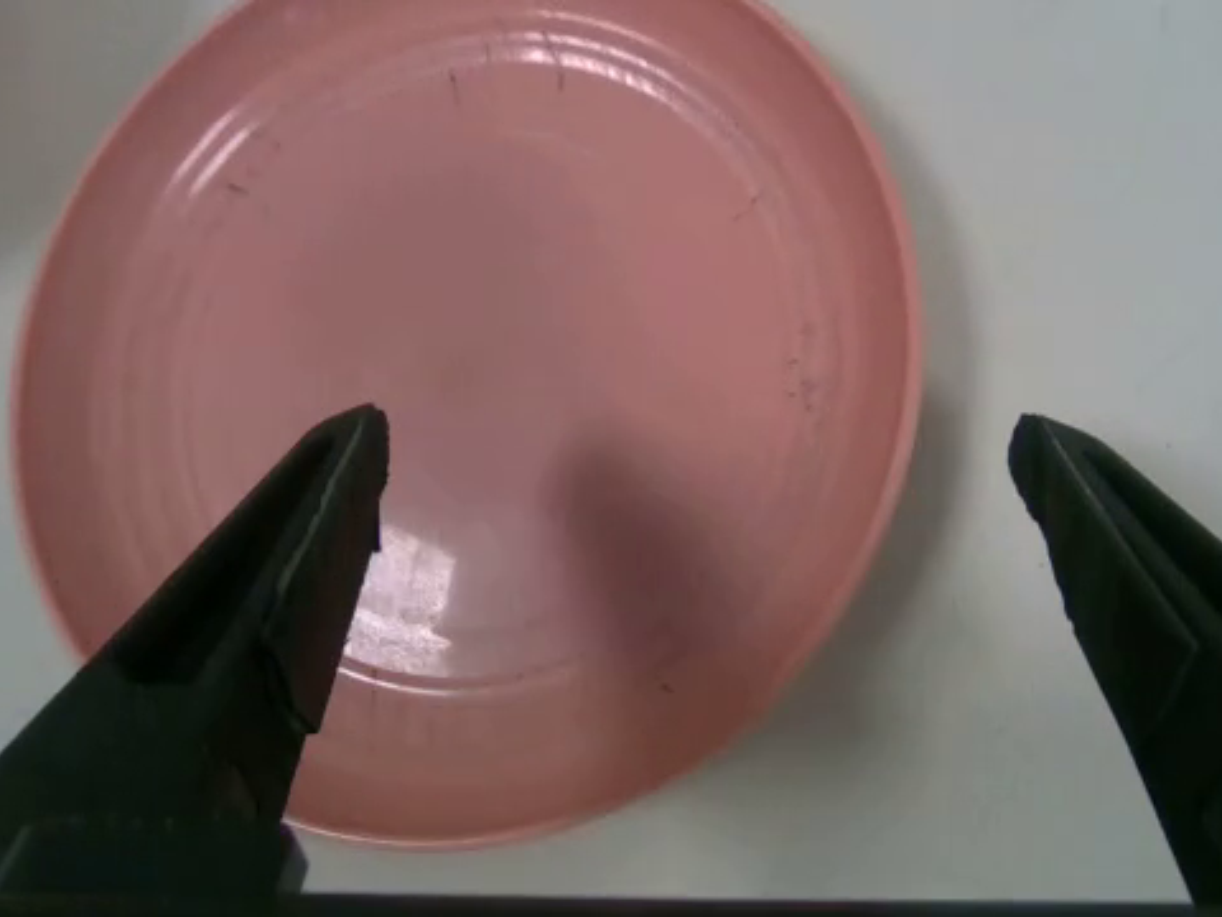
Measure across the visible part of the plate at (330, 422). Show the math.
Physical size ≈ 18.1 cm
Opposite edges: (14, 422), (915, 422)
Size in pixels = 915 − 14 = 901 px
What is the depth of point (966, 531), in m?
0.168
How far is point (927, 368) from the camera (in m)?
0.176
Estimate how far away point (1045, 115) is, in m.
0.184
